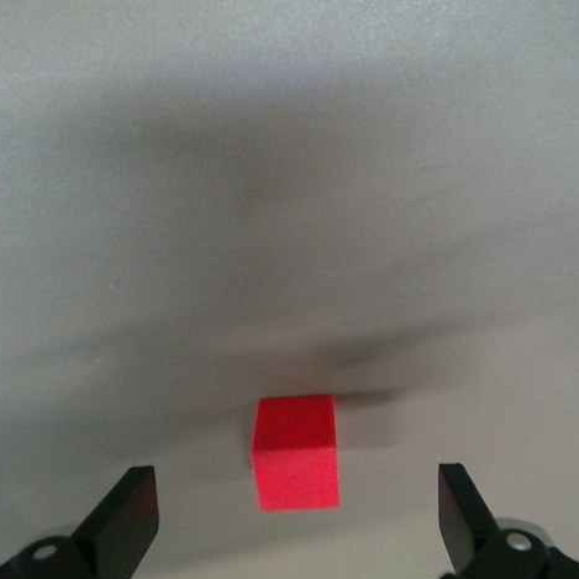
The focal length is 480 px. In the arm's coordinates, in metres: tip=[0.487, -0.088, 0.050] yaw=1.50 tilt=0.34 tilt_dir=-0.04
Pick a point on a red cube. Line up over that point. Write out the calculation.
Red cube: at (295, 451)
Going straight down, the gripper lands at: (303, 373)
Offset right in the image ≈ -0.003 m
Offset up in the image ≈ -0.015 m
Image right, in the arm's axes = (cos(yaw), sin(yaw)) = (cos(1.50), sin(1.50)) = (0.071, 0.997)
Image up, in the arm's axes = (-sin(yaw), cos(yaw)) = (-0.997, 0.071)
Move = offset right × image right + offset up × image up = -0.003 × (0.071, 0.997) + (-0.015) × (-0.997, 0.071) = (0.015, -0.004) m
Target = tip + move = (0.487, -0.088) + (0.015, -0.004) = (0.502, -0.092) m
Distance to move = √(0.015² + (-0.004)²) = 0.016 m
Lined up before the move (within 0.02 m)? 0.016 < 0.02, so yes
